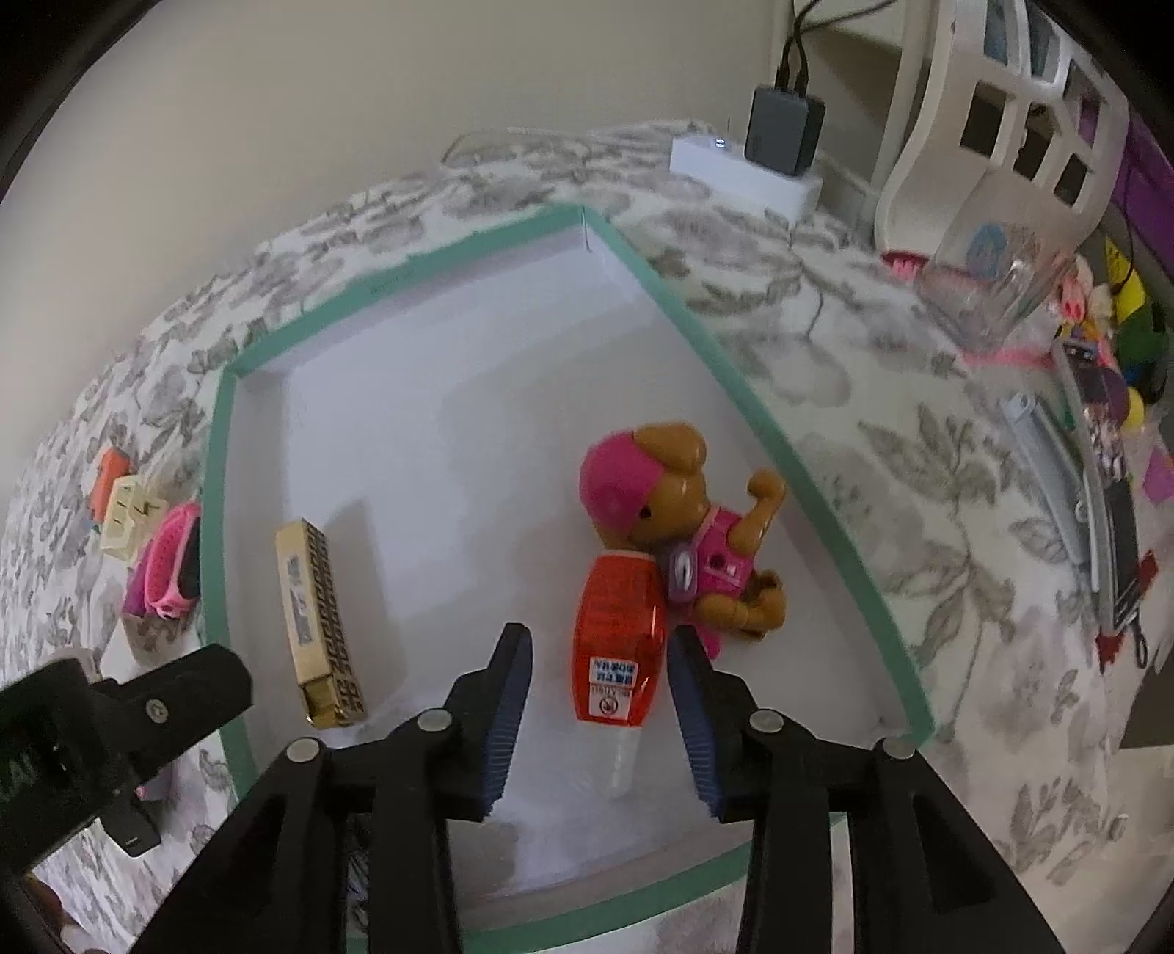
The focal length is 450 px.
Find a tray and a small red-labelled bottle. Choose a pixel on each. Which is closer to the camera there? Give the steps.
Tray: at (425, 415), depth ≈ 19.1 cm
Small red-labelled bottle: at (617, 657), depth ≈ 12.5 cm
Depths: 12.5 < 19.1
Closer: small red-labelled bottle
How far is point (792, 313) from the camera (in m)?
0.21
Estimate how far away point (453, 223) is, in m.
0.26
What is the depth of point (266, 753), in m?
0.13
